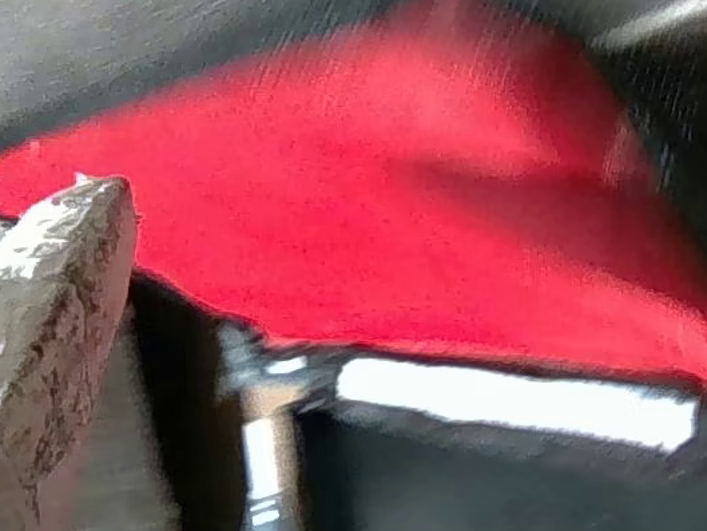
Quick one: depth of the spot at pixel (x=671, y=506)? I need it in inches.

10.5 inches

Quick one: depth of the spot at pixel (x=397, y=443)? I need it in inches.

14.7 inches

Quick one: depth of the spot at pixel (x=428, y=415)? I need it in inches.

13.7 inches

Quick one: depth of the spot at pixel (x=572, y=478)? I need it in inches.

11.7 inches

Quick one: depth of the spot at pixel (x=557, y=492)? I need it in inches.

11.9 inches

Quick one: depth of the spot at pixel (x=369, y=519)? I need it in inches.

15.8 inches

